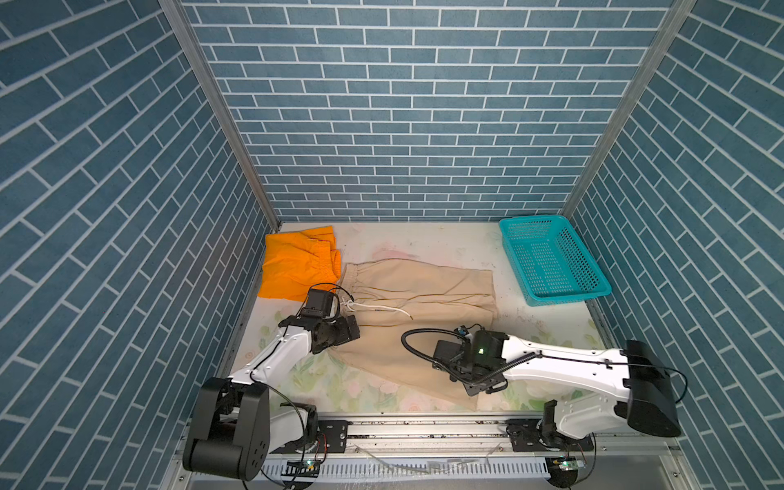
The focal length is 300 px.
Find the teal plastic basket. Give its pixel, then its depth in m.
(551, 267), 1.107 m
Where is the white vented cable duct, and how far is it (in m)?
(342, 469), 0.714 m
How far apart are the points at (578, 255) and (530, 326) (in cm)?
31.6
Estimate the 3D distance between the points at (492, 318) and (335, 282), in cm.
54.2
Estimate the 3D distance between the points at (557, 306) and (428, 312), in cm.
43.2
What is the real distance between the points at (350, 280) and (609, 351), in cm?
76.6
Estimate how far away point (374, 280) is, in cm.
105.9
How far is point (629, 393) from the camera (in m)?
0.42
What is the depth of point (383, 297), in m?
0.99
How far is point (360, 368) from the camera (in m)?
0.86
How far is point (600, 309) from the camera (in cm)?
104.4
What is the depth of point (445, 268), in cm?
109.2
